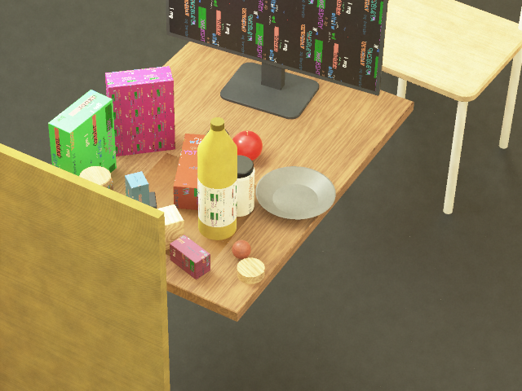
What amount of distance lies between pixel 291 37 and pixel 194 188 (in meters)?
0.50

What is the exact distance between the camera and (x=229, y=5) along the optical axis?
3663 mm

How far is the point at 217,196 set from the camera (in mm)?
3280

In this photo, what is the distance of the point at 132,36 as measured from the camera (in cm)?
516.6

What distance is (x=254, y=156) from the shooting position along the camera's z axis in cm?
354.9

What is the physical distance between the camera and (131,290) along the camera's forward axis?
2.82 m

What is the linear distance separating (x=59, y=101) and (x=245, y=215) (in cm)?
162.0

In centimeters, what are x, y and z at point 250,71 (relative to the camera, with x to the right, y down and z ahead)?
(-2.6, -32.3, 383.4)

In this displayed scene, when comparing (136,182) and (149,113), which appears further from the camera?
(149,113)

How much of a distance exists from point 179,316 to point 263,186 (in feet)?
2.63

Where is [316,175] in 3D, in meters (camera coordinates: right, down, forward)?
(0.133, -0.047, 3.512)

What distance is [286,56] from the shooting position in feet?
12.09

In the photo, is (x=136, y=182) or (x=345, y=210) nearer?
(x=136, y=182)

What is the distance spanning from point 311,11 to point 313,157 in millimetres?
353

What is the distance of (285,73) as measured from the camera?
3.83 metres

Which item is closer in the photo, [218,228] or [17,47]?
[218,228]

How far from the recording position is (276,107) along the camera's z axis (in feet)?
12.22
